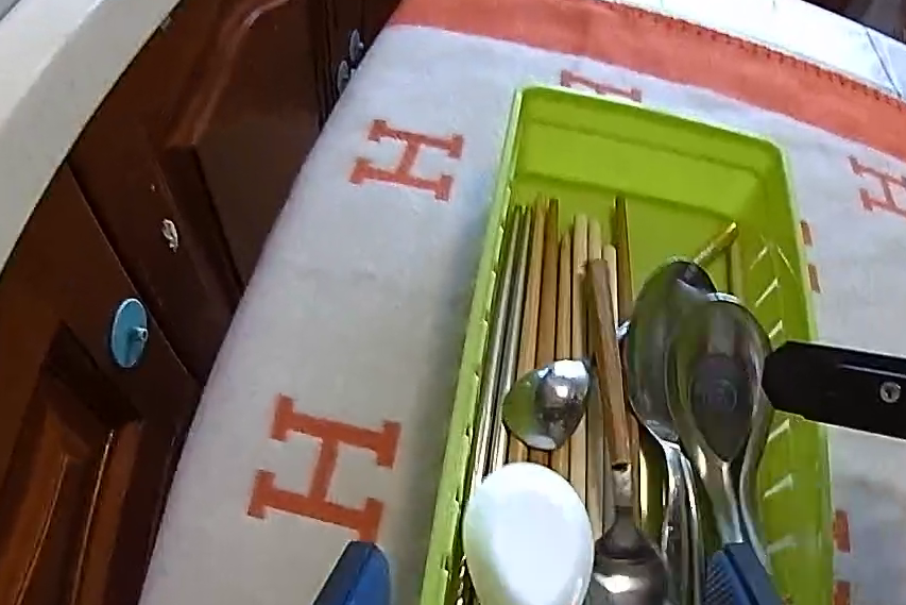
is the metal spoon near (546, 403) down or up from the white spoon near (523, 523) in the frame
up

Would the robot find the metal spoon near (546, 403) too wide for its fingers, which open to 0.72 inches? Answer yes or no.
Yes

